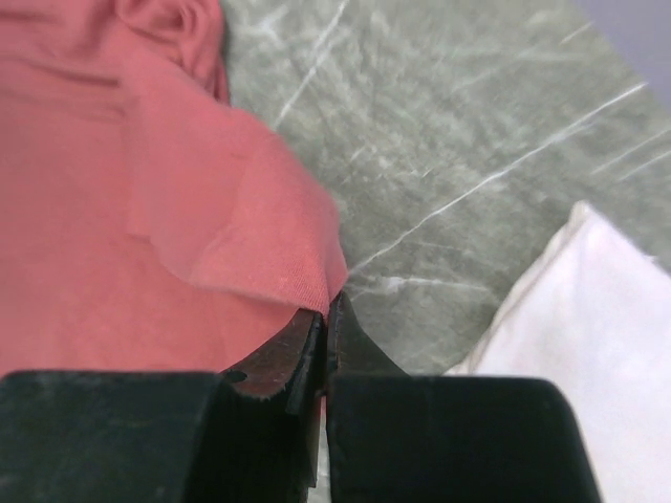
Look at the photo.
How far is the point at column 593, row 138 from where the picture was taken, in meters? 0.344 m
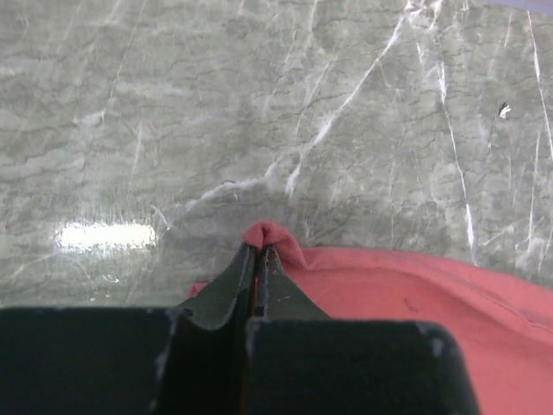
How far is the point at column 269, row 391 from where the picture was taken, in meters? 0.029 m
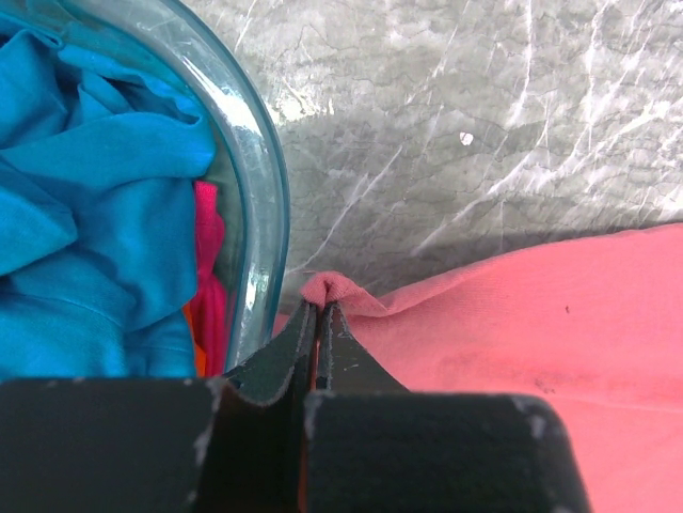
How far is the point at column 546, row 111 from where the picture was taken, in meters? 0.212 m
